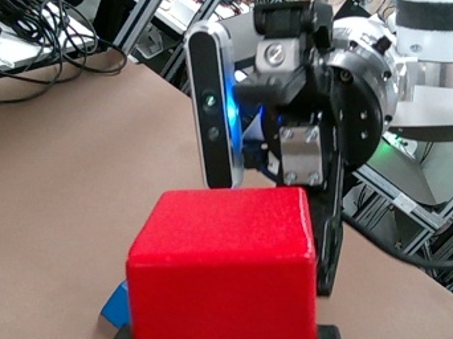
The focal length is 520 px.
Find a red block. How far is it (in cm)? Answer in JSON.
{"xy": [221, 299], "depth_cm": 13.3}
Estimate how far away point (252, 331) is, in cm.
13.5
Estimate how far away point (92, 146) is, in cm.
88.4
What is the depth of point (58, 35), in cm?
114.2
